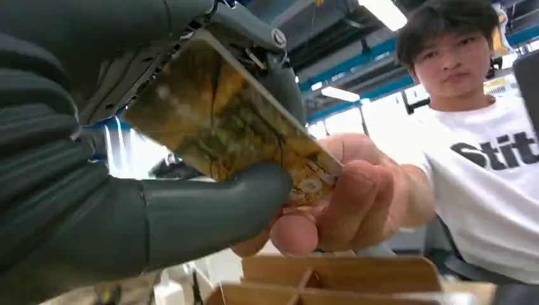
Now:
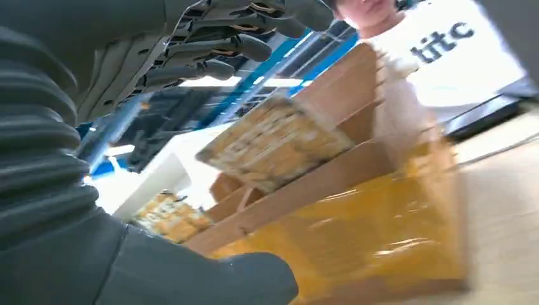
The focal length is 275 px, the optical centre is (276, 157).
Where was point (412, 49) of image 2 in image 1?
[485, 145]
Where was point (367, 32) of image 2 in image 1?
[437, 102]
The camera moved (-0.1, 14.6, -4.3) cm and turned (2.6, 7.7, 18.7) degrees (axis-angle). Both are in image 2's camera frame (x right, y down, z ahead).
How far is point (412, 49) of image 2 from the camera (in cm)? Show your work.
Same point in image 1: (485, 145)
Lens distortion: small
Corrected for the turn = (485, 145) rotated by (-2.6, -7.7, -18.7) degrees = (420, 103)
Parallax in y = 103 − 49 = 54 px
Pixels from centre = 103 − 157 = -54 px
Depth = (focal length × move down − pixels from centre × move ahead) / parallax = (275 × 14.6 − (-54) × (-4.3)) / 54 = (4015 − 232.2) / 54 = 3782.8 / 54 = 70.1 cm
